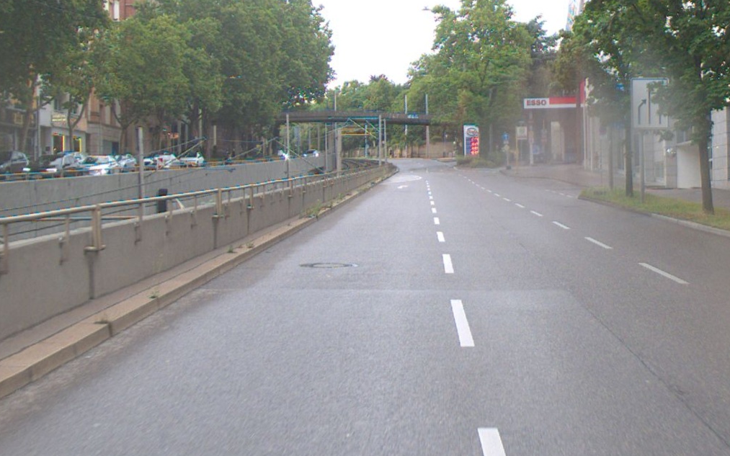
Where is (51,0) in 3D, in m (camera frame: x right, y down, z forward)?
(-16.85, -11.78, 64.45)

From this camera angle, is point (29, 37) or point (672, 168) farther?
point (29, 37)

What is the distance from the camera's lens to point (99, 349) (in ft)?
31.6

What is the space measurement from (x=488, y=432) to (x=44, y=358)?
11.5 ft

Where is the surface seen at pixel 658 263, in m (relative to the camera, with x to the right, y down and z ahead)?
(4.47, 0.52, 17.46)

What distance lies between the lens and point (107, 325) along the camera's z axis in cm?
1010

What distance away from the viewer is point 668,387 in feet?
26.1

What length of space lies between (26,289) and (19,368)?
167cm

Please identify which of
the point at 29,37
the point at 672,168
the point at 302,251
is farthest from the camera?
the point at 29,37

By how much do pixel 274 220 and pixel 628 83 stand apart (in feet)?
66.1

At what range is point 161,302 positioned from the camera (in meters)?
12.0

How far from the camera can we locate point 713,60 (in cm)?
2916

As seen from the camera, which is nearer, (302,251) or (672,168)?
(302,251)

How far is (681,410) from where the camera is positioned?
713 cm

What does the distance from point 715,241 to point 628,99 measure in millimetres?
18430

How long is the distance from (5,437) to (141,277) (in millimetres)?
6862

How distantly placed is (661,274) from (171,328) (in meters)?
7.49

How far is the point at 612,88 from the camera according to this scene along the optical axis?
41353 millimetres

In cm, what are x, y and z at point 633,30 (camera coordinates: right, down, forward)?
(765, -536, 3248)

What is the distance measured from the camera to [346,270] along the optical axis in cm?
1636

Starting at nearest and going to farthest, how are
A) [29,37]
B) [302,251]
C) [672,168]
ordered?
[302,251] < [672,168] < [29,37]

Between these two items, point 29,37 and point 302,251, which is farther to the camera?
point 29,37

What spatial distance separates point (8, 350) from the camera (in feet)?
29.3
